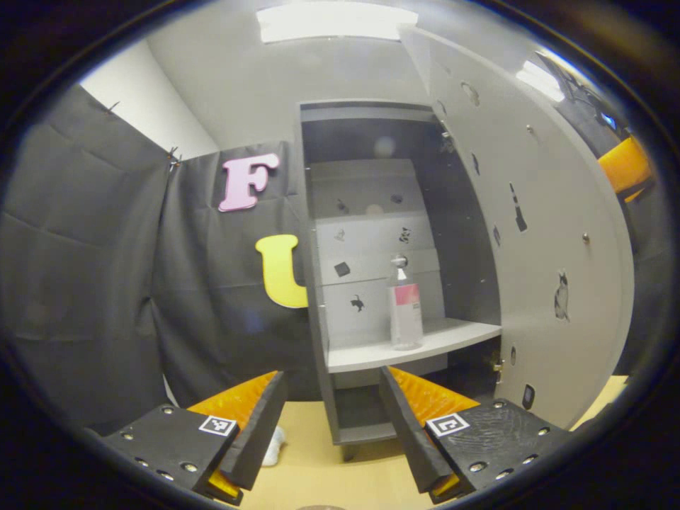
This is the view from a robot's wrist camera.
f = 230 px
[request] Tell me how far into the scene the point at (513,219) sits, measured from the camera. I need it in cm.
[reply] 31.3
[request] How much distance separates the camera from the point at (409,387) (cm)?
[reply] 11.0
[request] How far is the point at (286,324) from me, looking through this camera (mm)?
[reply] 799
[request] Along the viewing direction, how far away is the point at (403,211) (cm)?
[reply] 73.4
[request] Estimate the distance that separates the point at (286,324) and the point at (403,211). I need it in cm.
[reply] 62.6
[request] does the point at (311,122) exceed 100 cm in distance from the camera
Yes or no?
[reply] No
